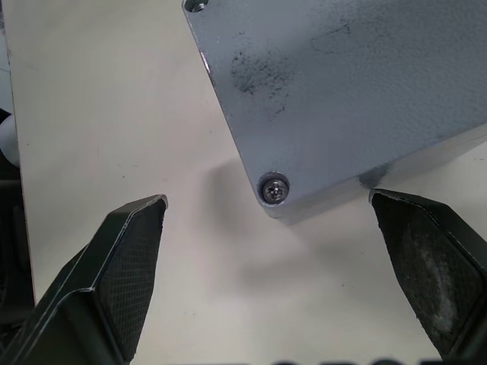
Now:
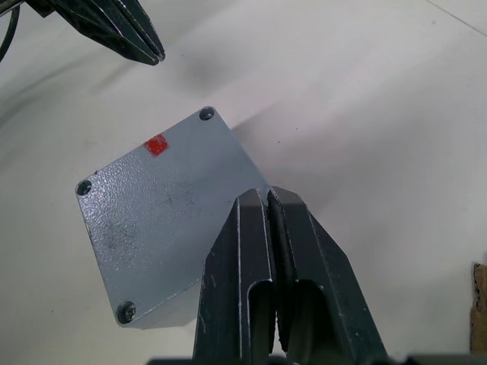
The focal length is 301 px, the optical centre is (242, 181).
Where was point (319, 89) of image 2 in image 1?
out of view
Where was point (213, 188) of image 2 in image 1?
[424, 33]
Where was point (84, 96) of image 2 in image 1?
out of view
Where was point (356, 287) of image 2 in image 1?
on the gripper
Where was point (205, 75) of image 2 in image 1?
out of view
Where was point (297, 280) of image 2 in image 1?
on the gripper
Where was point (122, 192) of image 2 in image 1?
[265, 19]
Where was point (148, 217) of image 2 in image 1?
[308, 62]
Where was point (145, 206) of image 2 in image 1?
[303, 44]
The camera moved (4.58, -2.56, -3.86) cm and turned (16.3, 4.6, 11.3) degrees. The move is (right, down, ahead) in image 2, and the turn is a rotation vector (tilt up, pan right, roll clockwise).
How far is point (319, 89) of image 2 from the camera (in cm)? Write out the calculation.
Same point in image 1: out of view, so can't triangulate
Depth by eye: about 20.0 cm
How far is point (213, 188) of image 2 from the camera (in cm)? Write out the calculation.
Same point in image 1: (424, 33)
Lens distortion: small
Without the rotation = (424, 33) rotated by (-16.3, -4.6, -11.3) degrees = (357, 106)
Shift in x = 357 - 213 = 144 px
Pixels from centre = 357 - 242 = 115 px
Depth = (focal length * move right - pixels from centre * move ahead) / shift = (301 * 4.58 - 115 * (-3.86)) / 144 = (1378.58 - (-443.9)) / 144 = 1822.48 / 144 = 12.7 cm
